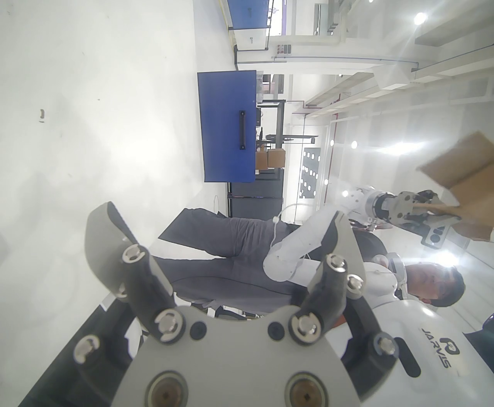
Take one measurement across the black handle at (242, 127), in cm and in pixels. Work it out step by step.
Real size ~ 13.8 cm
Edge pixels: (242, 110), (242, 149)
Apparent size = 149 - 110 = 39 px
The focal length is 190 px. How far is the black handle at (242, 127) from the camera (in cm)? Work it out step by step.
Depth = focal length * real size / apparent size = 190 * 13.8 / 39 = 67.2 cm
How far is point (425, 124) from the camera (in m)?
3.783
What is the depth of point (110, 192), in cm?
23.3
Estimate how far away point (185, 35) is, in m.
0.466
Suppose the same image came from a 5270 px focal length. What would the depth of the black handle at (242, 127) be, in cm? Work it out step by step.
Depth = focal length * real size / apparent size = 5270 * 13.8 / 39 = 1864.8 cm
